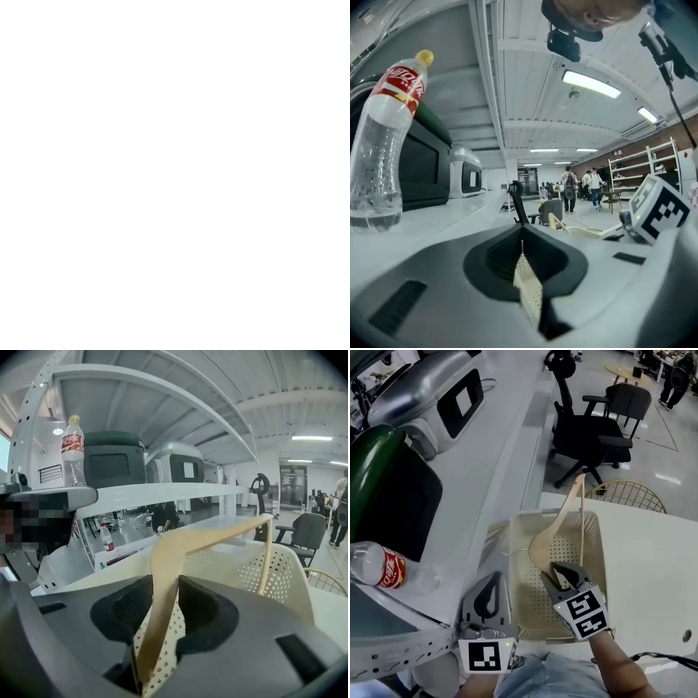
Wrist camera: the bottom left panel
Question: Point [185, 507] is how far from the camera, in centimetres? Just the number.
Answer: 378.7

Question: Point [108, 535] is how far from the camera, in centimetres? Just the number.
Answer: 60.6

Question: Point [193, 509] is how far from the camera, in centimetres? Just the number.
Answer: 403.7

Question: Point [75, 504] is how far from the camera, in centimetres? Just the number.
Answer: 8.5

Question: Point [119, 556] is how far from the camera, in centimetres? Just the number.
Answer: 57.6

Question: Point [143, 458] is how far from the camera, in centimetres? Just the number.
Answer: 32.0

